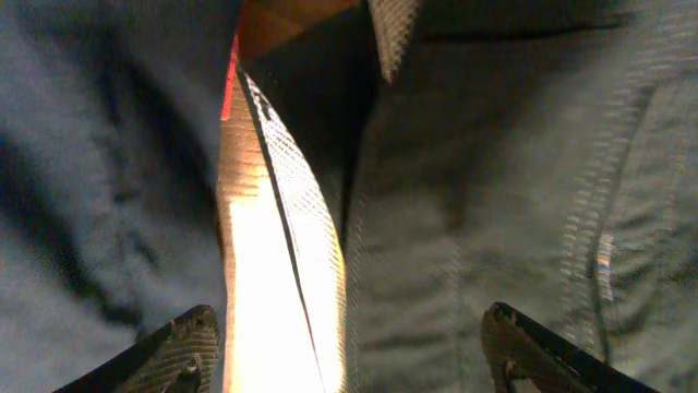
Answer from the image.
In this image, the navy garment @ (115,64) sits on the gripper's left.
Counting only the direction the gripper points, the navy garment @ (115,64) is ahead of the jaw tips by 1.9 centimeters.
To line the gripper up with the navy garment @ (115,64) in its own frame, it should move 5.6 centimeters to the left and 6.4 centimeters up.
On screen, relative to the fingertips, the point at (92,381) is lower.
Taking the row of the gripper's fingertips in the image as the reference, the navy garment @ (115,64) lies above it.
